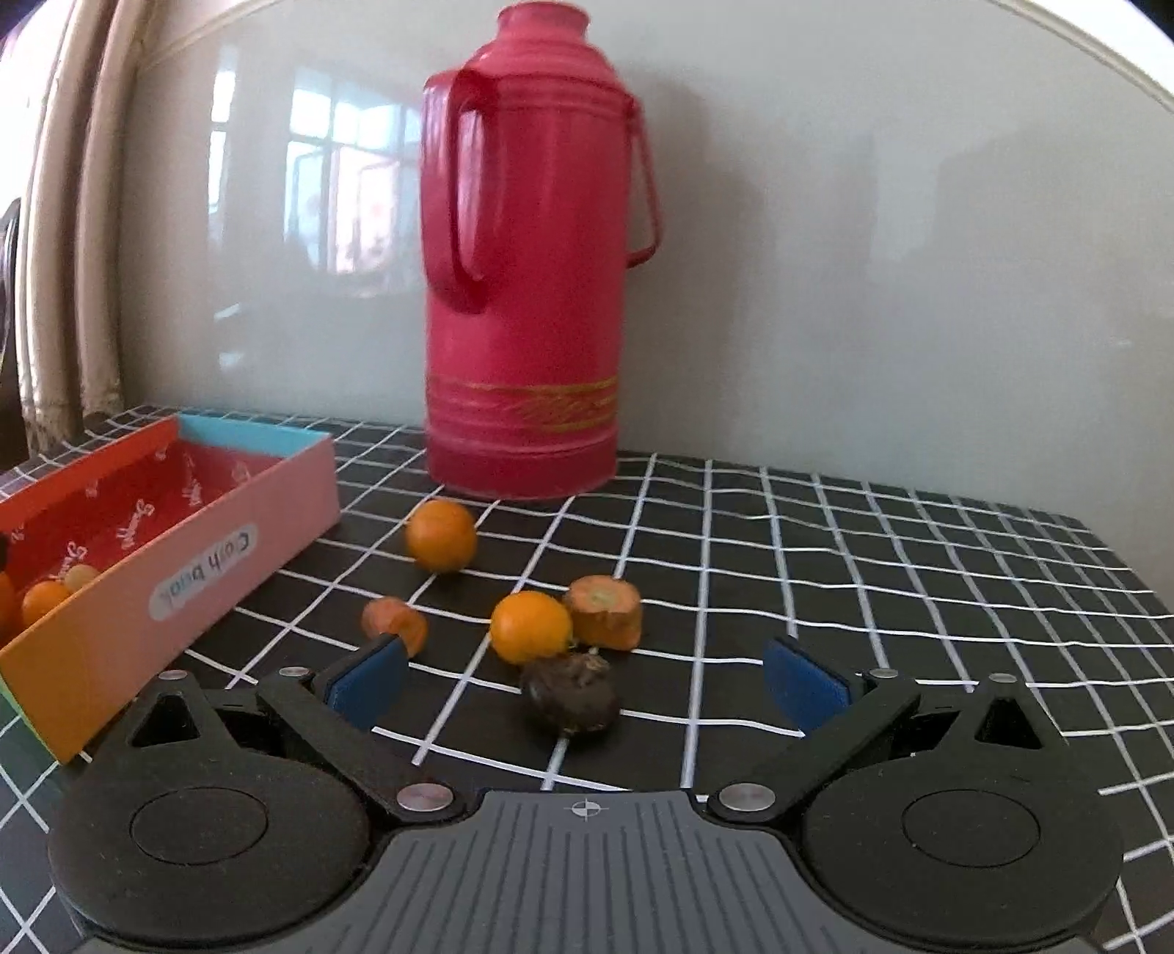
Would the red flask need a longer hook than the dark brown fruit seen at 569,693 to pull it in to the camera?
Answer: Yes.
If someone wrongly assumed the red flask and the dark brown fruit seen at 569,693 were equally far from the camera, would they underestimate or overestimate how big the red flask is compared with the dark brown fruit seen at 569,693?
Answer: Underestimate.
